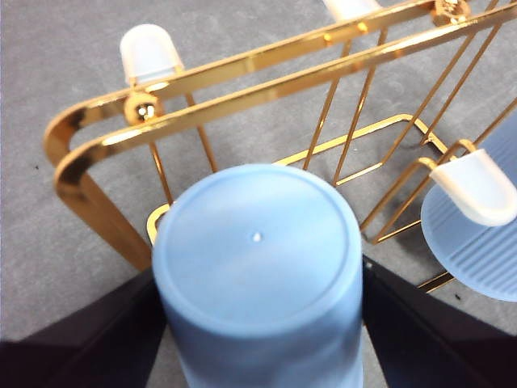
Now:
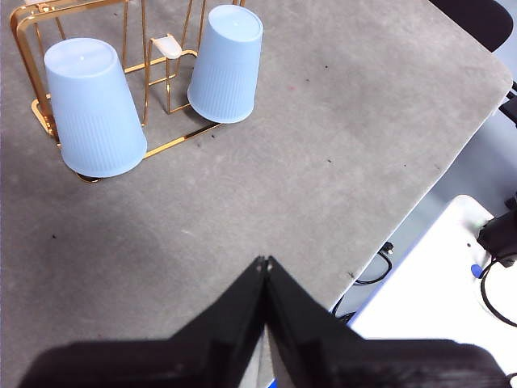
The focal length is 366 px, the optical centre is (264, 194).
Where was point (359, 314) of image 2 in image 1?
out of view
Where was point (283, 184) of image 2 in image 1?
out of view
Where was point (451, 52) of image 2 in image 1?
out of view
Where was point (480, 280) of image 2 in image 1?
out of view
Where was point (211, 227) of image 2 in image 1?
out of view
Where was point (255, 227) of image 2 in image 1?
out of view
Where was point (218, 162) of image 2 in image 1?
hidden
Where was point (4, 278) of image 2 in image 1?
out of view
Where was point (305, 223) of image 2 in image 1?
out of view
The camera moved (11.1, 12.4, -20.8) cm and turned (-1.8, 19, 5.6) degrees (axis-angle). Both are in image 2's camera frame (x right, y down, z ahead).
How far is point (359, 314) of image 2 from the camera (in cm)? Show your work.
In image 1: out of view, so can't triangulate
Estimated depth ~ 43.0 cm
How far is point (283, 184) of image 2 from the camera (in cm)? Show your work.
In image 1: out of view, so can't triangulate
Estimated depth ~ 47.8 cm
